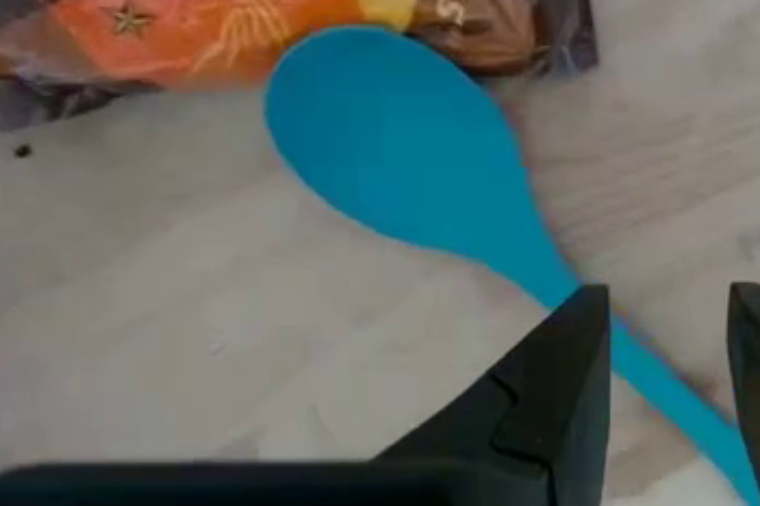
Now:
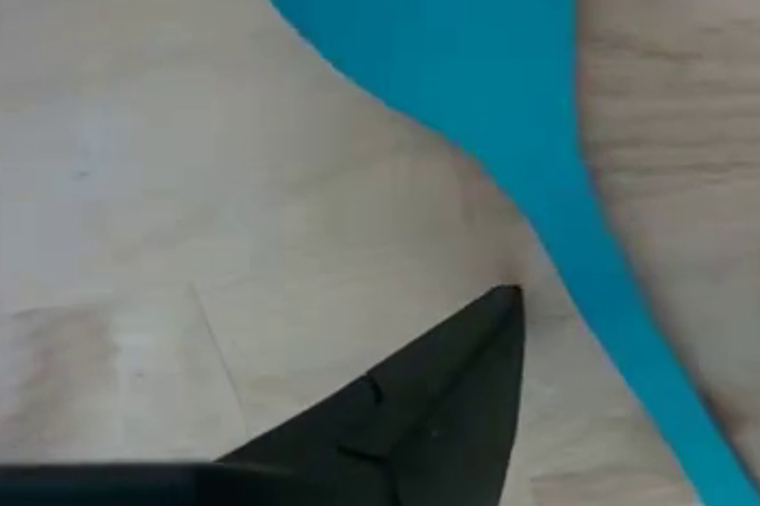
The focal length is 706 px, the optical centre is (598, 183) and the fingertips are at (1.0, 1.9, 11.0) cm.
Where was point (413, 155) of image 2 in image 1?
[437, 276]
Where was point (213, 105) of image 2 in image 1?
[291, 281]
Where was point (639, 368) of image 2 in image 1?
[636, 371]
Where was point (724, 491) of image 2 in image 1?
[716, 441]
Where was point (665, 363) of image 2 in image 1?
[652, 363]
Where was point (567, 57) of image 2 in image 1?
[523, 179]
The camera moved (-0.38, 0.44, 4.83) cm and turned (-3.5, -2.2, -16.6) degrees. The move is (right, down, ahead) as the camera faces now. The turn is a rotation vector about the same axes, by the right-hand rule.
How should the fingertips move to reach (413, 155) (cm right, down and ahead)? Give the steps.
Match in image 1: (437, 276)
Lens distortion: small
Without the rotation = (437, 276) rotated by (3.5, 2.2, 16.6) degrees = (452, 187)
Disparity in x = 452 - 413 = 39 px
Pixels from centre = 452 - 598 = -146 px
Depth = (focal length · move right - pixels from centre · move ahead) / disparity = (706 · (-0.38) - (-146) · 4.83) / 39 = (-268.28 - (-705.18)) / 39 = 436.9 / 39 = 11.2 cm
Right of the camera = (x - centre x) · depth / focal length = (413 - 598) · 11.2 / 706 = -2.9 cm
Down from the camera = (y - centre y) · depth / focal length = (155 - 183) · 11.2 / 706 = -0.4 cm
From the fingertips = (right, down, depth) - fingertips = (-2.9, -0.4, 11.2) - (1.0, 1.9, 11.0) = (-3.9, -2.3, 0.2) cm
Would closing now pinch that exact spot? no
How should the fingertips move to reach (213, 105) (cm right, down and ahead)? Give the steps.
Match in image 1: (291, 281)
Lens distortion: small
Without the rotation = (291, 281) rotated by (3.5, 2.2, 16.6) degrees = (314, 151)
Disparity in x = 314 - 213 = 101 px
Pixels from centre = 314 - 598 = -284 px
Depth = (focal length · move right - pixels from centre · move ahead) / disparity = (706 · (-0.38) - (-284) · 4.83) / 101 = (-268.28 - (-1371.72)) / 101 = 1103.44 / 101 = 10.9 cm
Right of the camera = (x - centre x) · depth / focal length = (213 - 598) · 10.9 / 706 = -5.9 cm
Down from the camera = (y - centre y) · depth / focal length = (105 - 183) · 10.9 / 706 = -1.2 cm
From the fingertips = (right, down, depth) - fingertips = (-5.9, -1.2, 10.9) - (1.0, 1.9, 11.0) = (-6.9, -3.1, -0.1) cm
Would closing now pinch that exact spot? no
